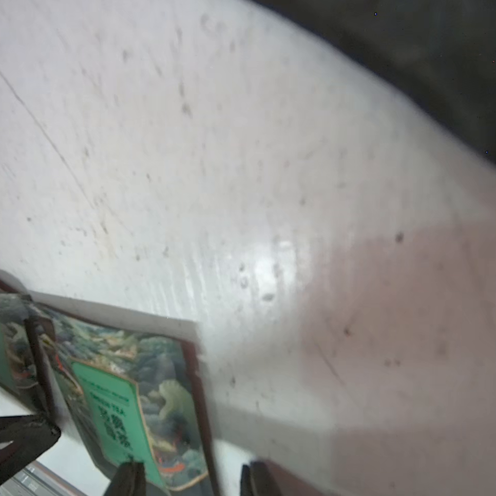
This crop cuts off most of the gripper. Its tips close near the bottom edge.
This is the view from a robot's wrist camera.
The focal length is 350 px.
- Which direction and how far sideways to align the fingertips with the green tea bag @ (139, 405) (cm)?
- left: 2 centimetres
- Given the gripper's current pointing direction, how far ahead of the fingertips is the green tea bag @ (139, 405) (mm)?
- 24 millimetres
